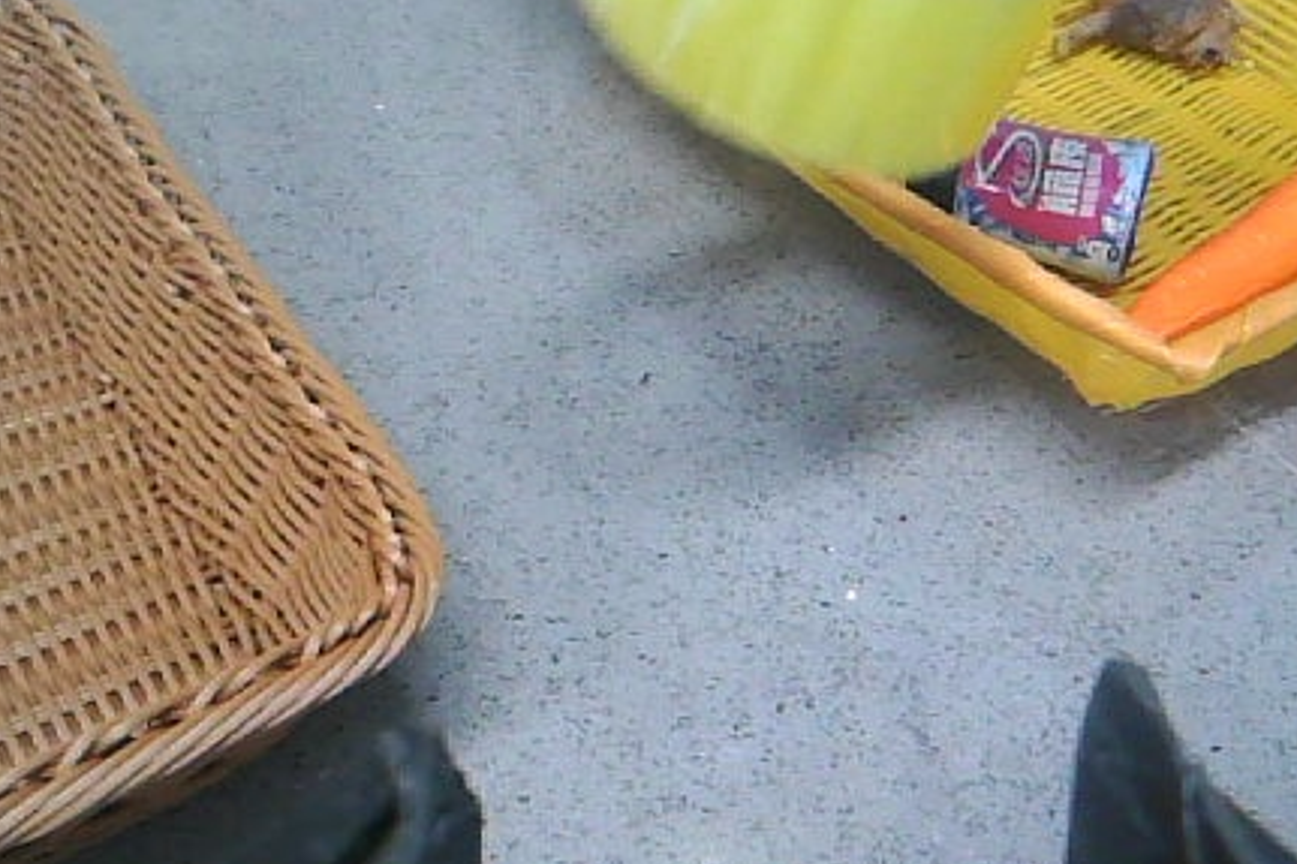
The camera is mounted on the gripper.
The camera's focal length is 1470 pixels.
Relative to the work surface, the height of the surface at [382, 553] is 68 millimetres.
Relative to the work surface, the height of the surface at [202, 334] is 53 millimetres.
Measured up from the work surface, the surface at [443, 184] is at 0 millimetres.
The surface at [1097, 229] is 39 millimetres above the work surface.
